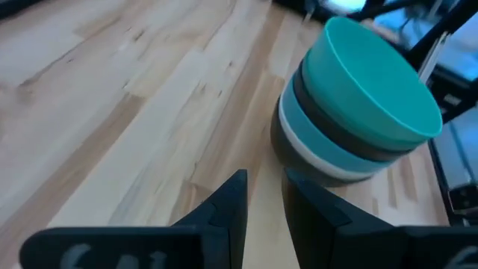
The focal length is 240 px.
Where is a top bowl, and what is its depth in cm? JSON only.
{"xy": [396, 99], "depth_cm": 28.4}
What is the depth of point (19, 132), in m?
0.256
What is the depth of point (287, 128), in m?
0.269
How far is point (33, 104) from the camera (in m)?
0.278
